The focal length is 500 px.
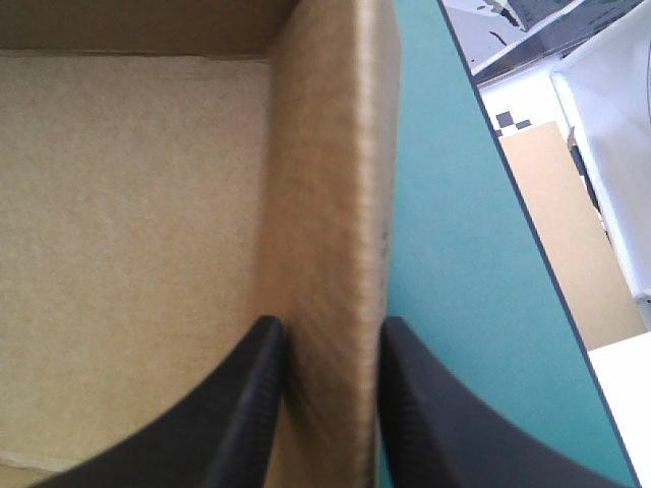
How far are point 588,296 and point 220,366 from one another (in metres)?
0.343

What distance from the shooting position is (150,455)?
0.216 ft

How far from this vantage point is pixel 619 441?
0.225 meters

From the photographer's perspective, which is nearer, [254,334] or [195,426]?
[195,426]

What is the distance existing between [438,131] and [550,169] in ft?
0.587

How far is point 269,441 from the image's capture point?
4.10 inches

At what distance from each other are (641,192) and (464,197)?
0.718 feet

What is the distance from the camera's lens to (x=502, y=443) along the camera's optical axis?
0.070 m

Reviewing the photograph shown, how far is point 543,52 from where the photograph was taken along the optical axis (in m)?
0.436

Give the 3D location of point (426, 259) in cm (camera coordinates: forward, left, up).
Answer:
(24.1, -4.9, -1.9)

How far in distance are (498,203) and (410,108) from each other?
6.4 cm

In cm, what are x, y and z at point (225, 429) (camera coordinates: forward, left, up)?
(7.3, 1.4, -3.0)

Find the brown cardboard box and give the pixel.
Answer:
(326, 203)

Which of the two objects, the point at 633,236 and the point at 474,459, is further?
the point at 633,236

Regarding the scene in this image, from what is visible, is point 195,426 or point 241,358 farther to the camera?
point 241,358

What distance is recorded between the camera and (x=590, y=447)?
224mm

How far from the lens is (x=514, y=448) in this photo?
69mm

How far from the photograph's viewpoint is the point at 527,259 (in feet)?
0.781
